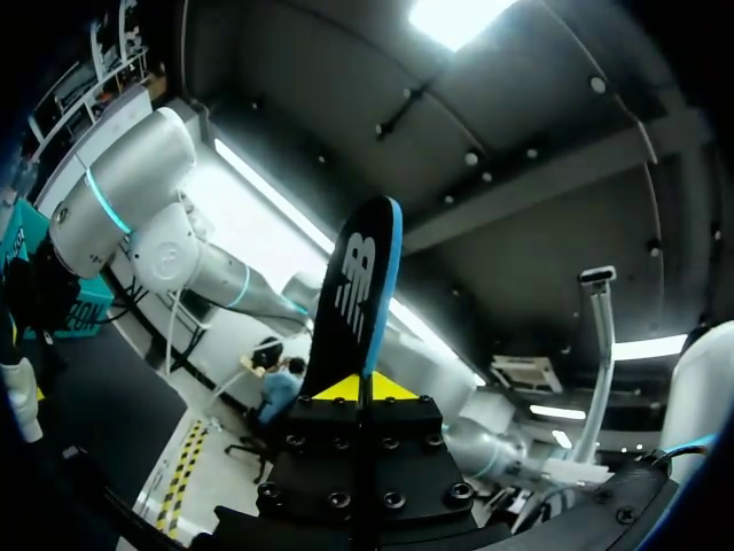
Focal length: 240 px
Q: Pick the farther one: the point at (236, 449) or the point at (258, 222).
A) the point at (236, 449) B) the point at (258, 222)
A: B
Q: Find the distance between the point at (523, 394) and the camera.
A) 8 feet B) 11 feet
A: B
Q: In this photo, does the point at (192, 208) lie less than 20 feet from the point the shot was taken from?
A) No B) Yes
A: B
Q: If you measured from the camera, how much farther would the point at (202, 140) be than the point at (444, 93)?
A) 4 feet B) 3 feet
A: A
